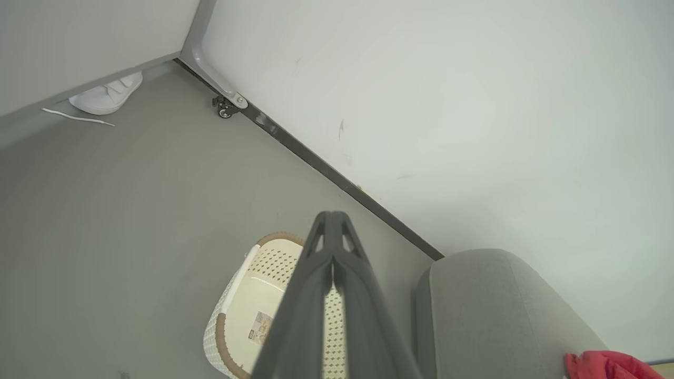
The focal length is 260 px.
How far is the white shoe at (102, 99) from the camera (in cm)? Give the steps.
Actual size ≈ 12.2 cm
Edges: (79, 108), (137, 87)
Size in the image = sqrt((137 - 79)^2 + (108 - 87)^2) = 62 px
Depth = focal length * actual size / size in the image = 260 * 12.2 / 62 = 51.2 cm
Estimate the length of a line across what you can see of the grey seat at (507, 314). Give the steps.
Actual size ≈ 38.6 cm
Edges: (416, 314), (576, 314)
Size in the image = 576 - 416 = 160 px
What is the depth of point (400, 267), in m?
0.86
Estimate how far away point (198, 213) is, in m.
0.53
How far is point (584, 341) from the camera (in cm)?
55.6
